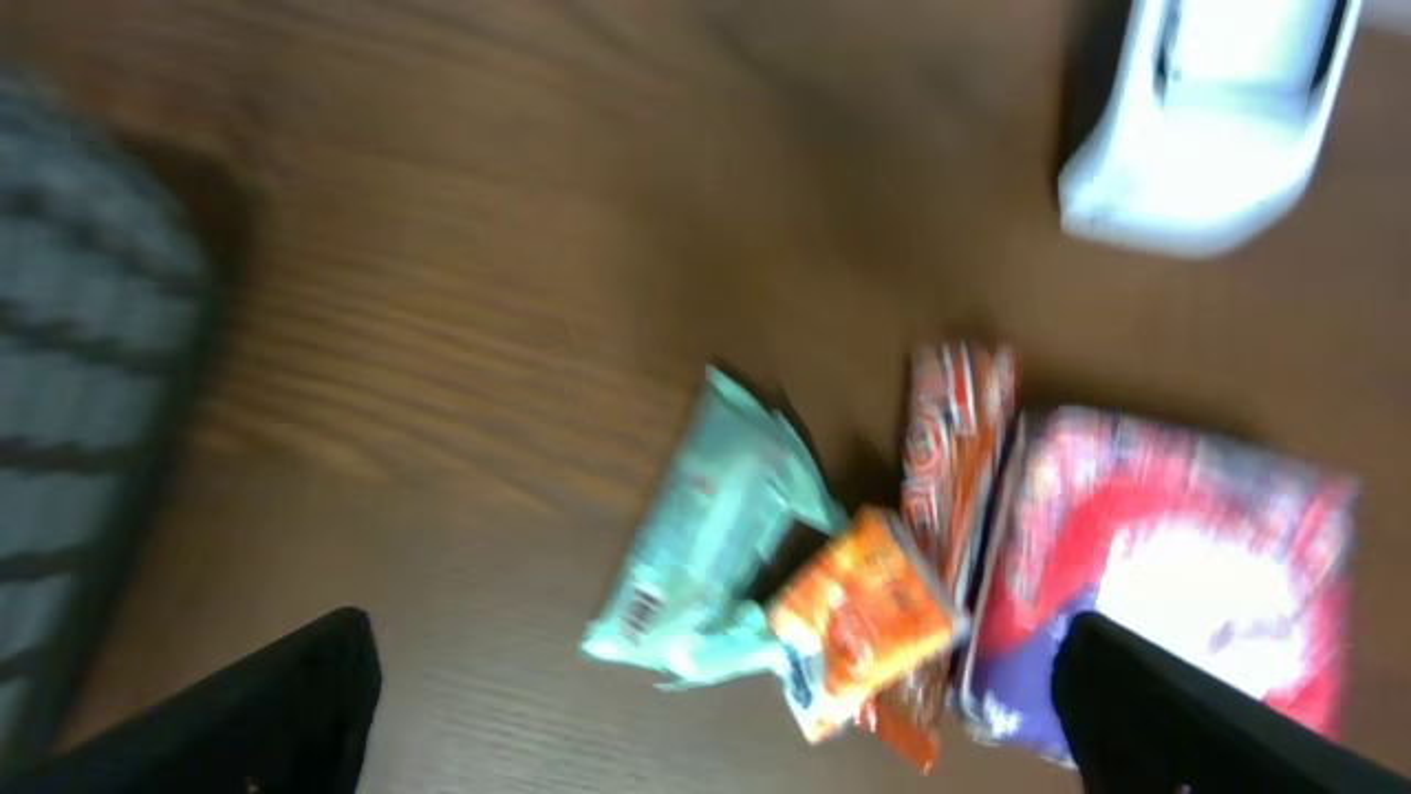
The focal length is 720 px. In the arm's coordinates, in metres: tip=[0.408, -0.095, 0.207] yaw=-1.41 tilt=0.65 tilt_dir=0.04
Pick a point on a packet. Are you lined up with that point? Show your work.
Packet: at (865, 618)
Spot straight below the gripper: (662, 575)
Gap right in the image ≈ 0.071 m
Gap up in the image ≈ -0.014 m
Image right, in the arm's axes = (cos(yaw), sin(yaw)) = (cos(-1.41), sin(-1.41)) = (0.160, -0.987)
Image up, in the arm's axes = (-sin(yaw), cos(yaw)) = (0.987, 0.160)
Move = gap right × image right + gap up × image up = 0.071 × (0.160, -0.987) + (-0.014) × (0.987, 0.160) = (-0.002, -0.072) m
Goal = tip + move = (0.408, -0.095) + (-0.002, -0.072) = (0.406, -0.167) m
Length of the move = √((-0.002)² + (-0.072)²) = 0.072 m
Lined up (within 0.02 m)? 0.072 ≥ 0.02, so no
